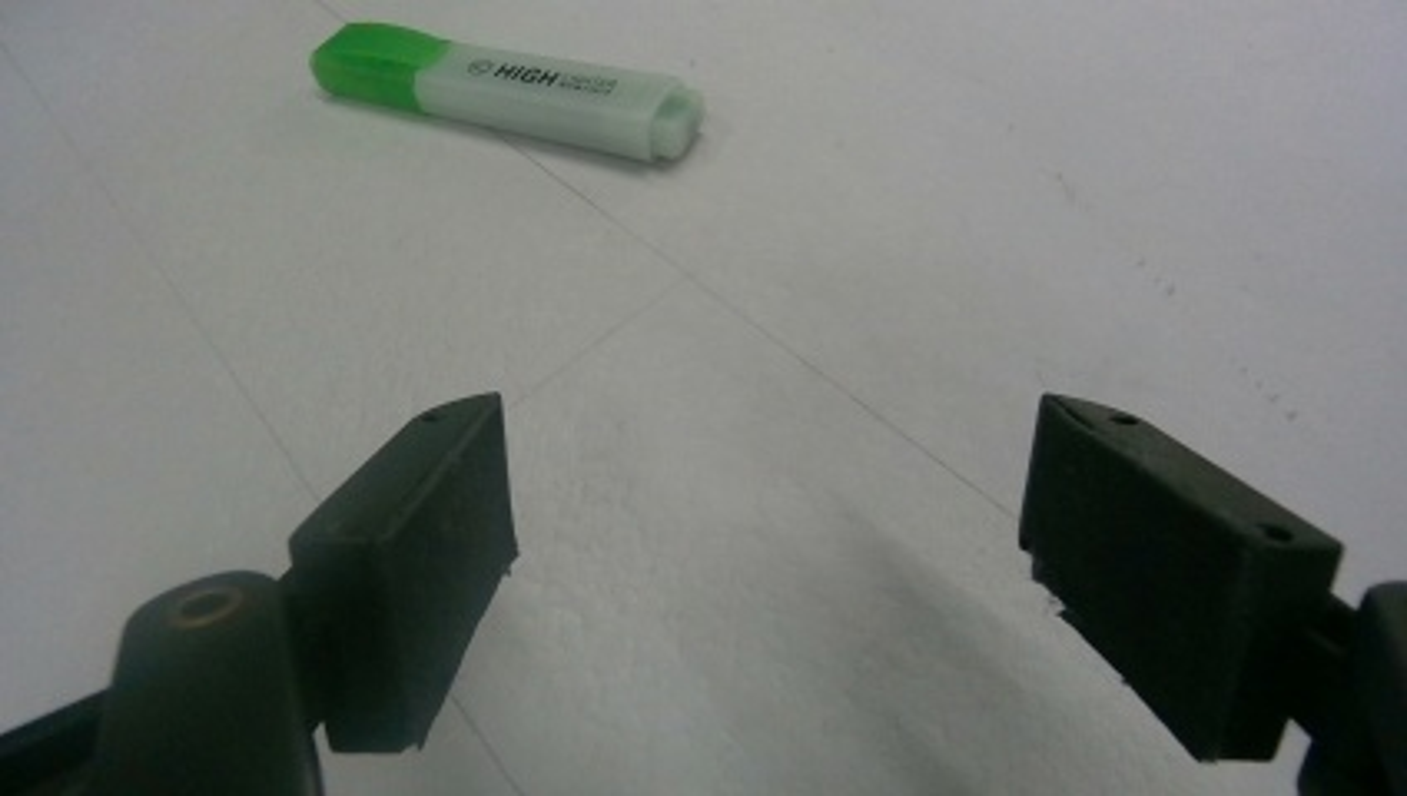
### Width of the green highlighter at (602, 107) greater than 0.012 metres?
yep

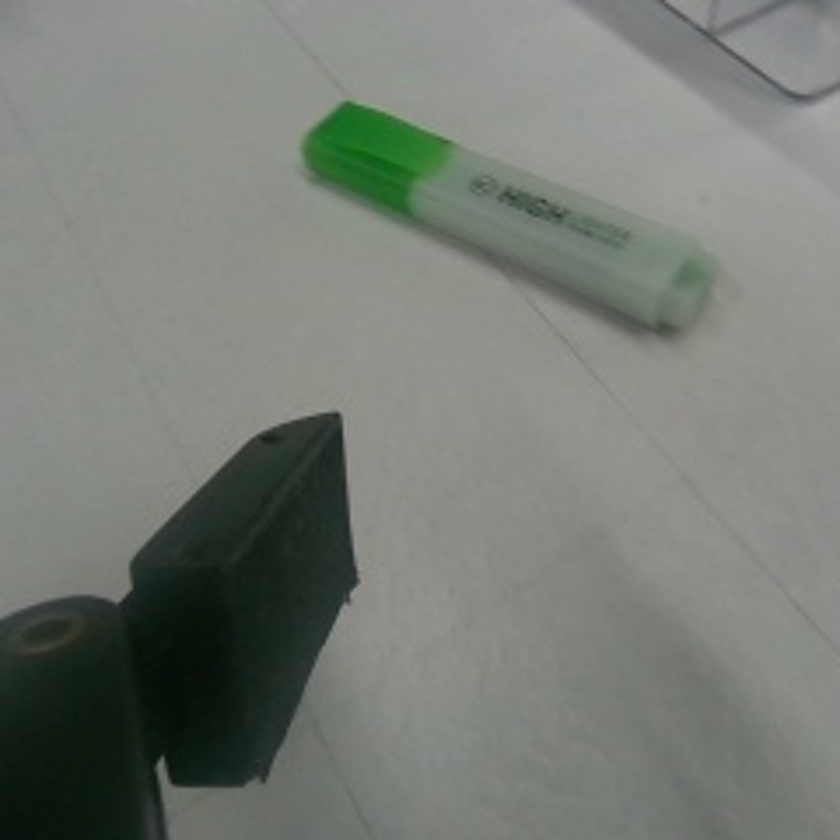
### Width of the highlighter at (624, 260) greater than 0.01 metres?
yep

